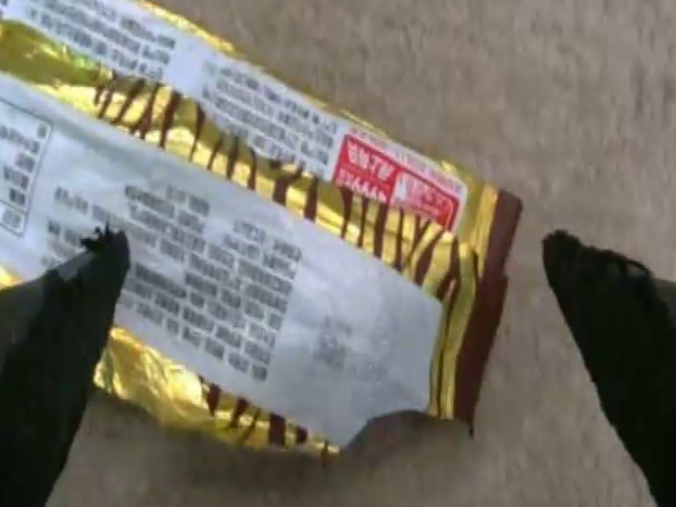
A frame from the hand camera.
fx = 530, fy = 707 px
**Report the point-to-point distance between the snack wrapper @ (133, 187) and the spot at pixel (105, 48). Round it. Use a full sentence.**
Taking depth into account, the snack wrapper @ (133, 187) and the spot at pixel (105, 48) are 0.03 meters apart.

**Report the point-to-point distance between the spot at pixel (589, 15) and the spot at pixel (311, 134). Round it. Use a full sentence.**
Taking depth into account, the spot at pixel (589, 15) and the spot at pixel (311, 134) are 0.09 meters apart.

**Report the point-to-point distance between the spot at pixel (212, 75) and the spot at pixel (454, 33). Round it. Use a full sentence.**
Taking depth into account, the spot at pixel (212, 75) and the spot at pixel (454, 33) are 0.07 meters apart.

